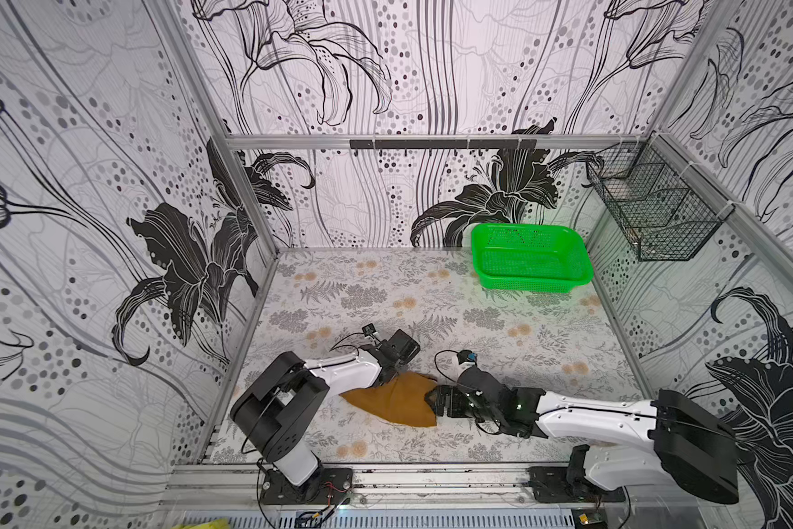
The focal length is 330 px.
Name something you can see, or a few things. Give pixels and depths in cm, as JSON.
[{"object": "green plastic basket", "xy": [522, 257], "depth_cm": 121.4}]
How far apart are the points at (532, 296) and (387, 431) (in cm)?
62.4
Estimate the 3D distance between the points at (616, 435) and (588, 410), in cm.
4.6
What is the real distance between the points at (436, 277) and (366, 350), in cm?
53.8
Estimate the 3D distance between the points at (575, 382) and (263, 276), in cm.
108.9
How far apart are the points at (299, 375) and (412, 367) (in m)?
0.480
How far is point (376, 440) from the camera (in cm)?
82.2
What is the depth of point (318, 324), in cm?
103.6
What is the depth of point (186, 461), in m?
0.828
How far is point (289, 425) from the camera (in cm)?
45.8
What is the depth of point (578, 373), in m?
0.935
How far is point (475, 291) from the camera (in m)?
1.116
